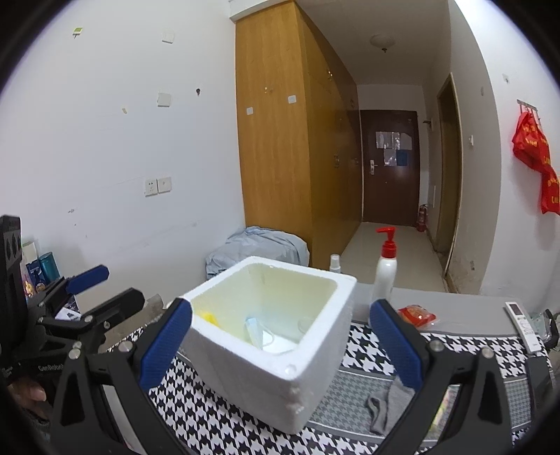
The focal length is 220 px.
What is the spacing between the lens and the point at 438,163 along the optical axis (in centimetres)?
220.5

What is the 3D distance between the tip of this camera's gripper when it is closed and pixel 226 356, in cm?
9.8

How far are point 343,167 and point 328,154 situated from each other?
56.6 cm

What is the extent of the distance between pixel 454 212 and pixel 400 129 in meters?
1.787

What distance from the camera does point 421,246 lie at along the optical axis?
2508mm

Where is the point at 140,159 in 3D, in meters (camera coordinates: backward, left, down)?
(-0.924, 0.755, -0.428)

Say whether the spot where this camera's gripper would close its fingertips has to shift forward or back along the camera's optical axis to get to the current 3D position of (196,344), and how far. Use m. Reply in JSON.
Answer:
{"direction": "forward", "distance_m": 0.076}

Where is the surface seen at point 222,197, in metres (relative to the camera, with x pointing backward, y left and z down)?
(-1.526, 0.425, -0.297)

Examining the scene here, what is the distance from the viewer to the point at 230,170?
5.100 ft

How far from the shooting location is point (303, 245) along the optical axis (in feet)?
4.986

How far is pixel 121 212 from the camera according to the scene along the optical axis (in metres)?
0.876

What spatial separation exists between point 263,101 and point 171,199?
3.188ft

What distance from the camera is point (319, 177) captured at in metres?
1.567

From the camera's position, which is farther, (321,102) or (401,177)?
(401,177)

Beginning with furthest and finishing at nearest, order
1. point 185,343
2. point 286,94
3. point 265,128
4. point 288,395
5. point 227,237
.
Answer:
point 227,237 → point 265,128 → point 286,94 → point 185,343 → point 288,395

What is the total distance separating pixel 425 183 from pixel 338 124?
214.8 cm

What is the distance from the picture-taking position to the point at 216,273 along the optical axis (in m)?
1.343

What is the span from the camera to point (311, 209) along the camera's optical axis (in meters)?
1.487

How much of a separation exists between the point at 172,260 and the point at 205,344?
1.171m

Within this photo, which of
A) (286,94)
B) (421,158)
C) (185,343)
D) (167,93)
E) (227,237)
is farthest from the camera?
(421,158)

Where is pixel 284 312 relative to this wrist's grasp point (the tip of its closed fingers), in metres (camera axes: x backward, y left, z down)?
(-0.208, -0.006, 0.085)

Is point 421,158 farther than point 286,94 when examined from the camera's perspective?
Yes

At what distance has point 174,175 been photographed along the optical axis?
113.7 cm

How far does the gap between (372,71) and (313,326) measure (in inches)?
144.52

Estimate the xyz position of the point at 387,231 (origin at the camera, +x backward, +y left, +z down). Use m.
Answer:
(-0.334, -0.182, -0.011)

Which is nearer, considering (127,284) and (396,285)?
(127,284)

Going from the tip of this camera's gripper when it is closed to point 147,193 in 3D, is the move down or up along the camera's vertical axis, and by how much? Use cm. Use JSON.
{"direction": "up", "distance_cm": 28.5}
